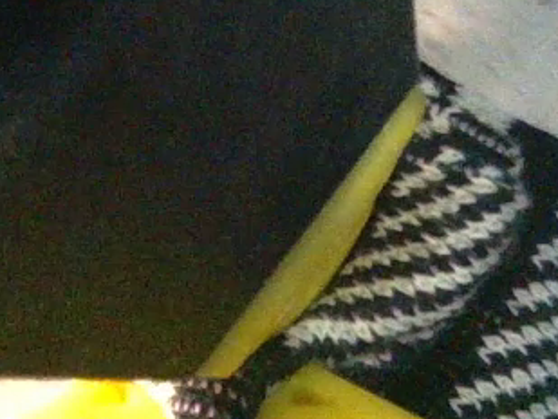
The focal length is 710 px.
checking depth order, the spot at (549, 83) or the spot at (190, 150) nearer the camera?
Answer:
spot at (190, 150)
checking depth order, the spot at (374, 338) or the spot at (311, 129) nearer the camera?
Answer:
spot at (311, 129)
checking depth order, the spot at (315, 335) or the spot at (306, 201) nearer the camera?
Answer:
spot at (306, 201)
